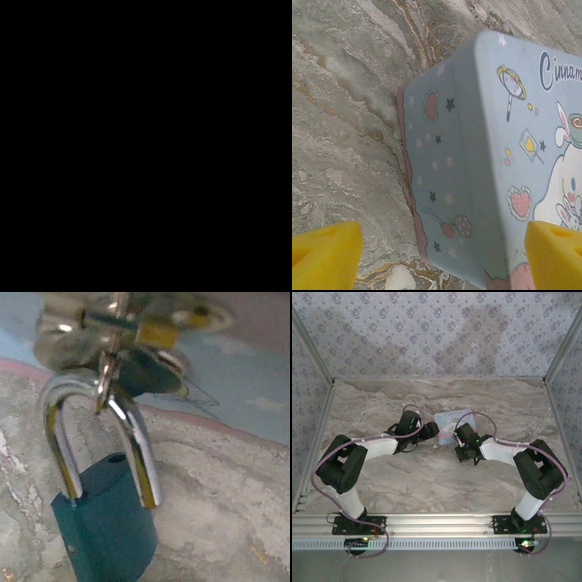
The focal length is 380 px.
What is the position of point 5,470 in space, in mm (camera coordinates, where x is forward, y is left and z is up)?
(95, 36, -8)

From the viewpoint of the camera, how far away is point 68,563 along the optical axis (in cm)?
9.5

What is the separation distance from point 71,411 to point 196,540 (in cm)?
4.7

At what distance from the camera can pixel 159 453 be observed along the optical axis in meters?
0.100

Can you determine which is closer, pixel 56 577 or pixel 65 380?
pixel 65 380

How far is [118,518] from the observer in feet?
0.266

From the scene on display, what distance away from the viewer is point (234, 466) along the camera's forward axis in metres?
0.102

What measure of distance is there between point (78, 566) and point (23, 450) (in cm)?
3.4

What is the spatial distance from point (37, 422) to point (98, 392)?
34 mm

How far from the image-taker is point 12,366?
0.098 metres

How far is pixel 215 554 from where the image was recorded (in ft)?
0.325

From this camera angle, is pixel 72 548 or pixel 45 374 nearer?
pixel 72 548

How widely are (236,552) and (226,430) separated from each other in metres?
0.032

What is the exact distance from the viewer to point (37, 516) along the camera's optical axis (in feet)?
0.312

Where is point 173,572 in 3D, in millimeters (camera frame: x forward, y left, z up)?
(98, -7, -36)

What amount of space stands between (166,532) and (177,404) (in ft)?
0.109

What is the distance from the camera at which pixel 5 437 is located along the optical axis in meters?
0.096

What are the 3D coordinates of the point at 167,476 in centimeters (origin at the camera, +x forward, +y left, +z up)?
(10.0, -0.6, -1.1)

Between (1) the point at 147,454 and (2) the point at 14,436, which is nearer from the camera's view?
(1) the point at 147,454

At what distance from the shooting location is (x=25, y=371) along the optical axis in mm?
98
